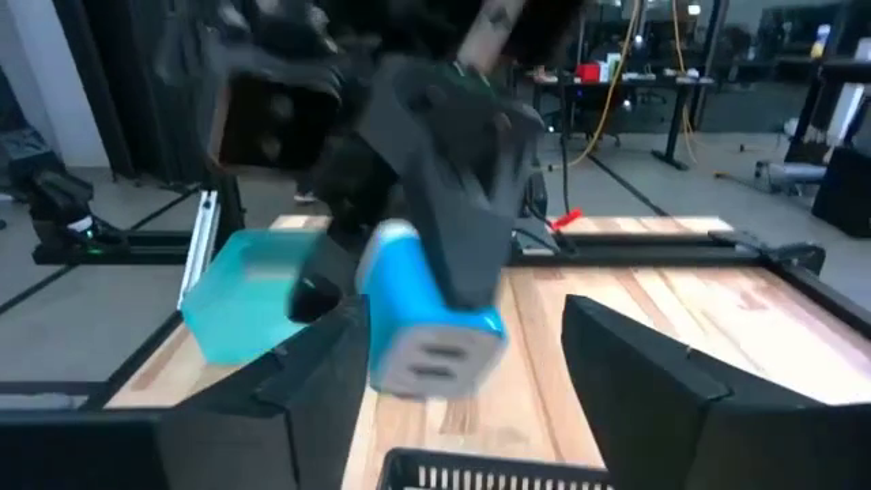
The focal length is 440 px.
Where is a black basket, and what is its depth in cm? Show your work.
Pixel: (415, 468)
Edge pixels: (383, 469), (589, 469)
Size in pixels = 589 - 383 = 206 px
Physical size ≈ 12.1 cm
Distance from the camera = focal length × physical size / size in pixels = 440 × 12.1 / 206 = 25.8 cm
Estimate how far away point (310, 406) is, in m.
0.065
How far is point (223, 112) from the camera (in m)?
0.157
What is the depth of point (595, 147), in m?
4.319
